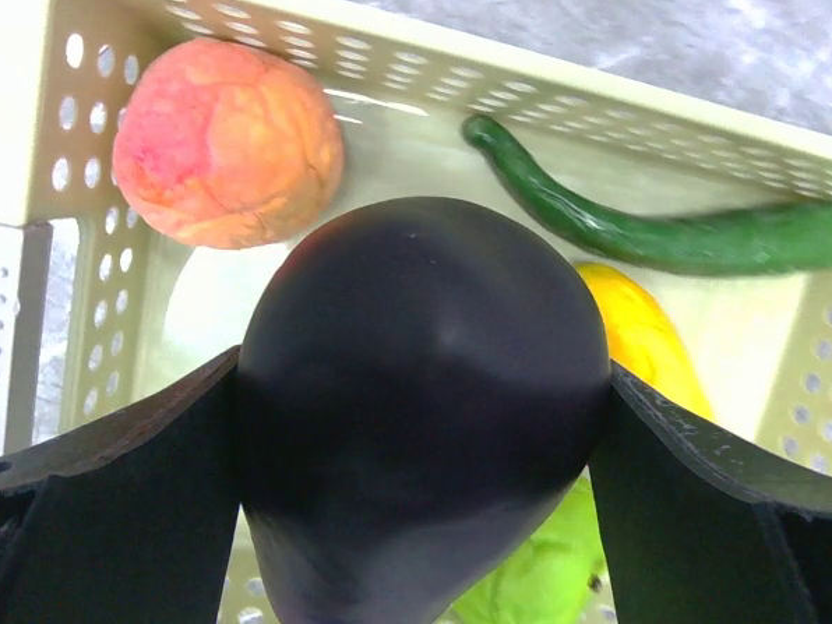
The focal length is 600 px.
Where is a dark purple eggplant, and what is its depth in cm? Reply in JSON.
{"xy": [420, 387], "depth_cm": 10.0}
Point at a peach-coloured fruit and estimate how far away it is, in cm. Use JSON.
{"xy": [228, 155], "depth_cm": 15.4}
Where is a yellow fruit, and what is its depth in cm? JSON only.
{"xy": [647, 351], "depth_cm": 21.0}
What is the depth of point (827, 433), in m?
0.241
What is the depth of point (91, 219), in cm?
16.7
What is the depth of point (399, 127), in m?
0.221
